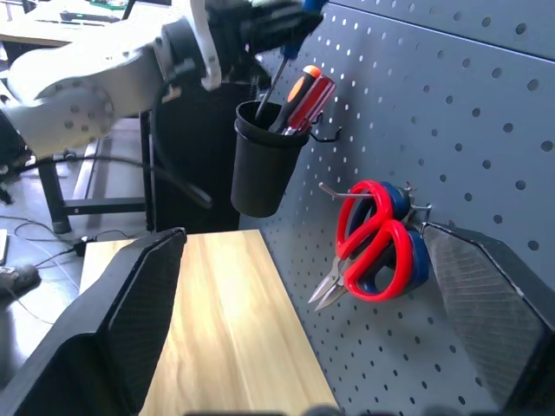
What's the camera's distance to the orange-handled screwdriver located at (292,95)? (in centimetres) I'd say 34 centimetres.
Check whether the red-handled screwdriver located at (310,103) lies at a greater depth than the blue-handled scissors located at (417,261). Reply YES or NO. YES
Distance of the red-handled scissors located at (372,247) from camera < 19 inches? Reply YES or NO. YES
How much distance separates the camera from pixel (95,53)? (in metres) Estimated at 0.25 metres.
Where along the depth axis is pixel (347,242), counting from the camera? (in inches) Roughly 10 inches.
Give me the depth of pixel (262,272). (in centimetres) About 55 centimetres from the camera.
